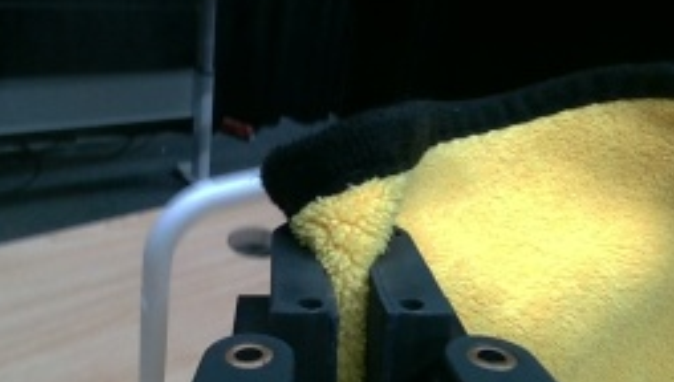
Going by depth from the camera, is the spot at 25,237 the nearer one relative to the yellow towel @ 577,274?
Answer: No
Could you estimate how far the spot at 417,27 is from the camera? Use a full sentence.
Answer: The camera is separated from the spot at 417,27 by 1.42 metres.
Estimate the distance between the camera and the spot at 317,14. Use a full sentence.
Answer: From the viewpoint of this photo, the spot at 317,14 is 2.41 metres away.
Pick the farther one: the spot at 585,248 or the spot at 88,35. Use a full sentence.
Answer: Between the spot at 88,35 and the spot at 585,248, the one that lies farther from the camera is the spot at 88,35.
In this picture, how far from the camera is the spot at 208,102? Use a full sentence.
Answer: From where the picture was taken, the spot at 208,102 is about 1.77 metres away.
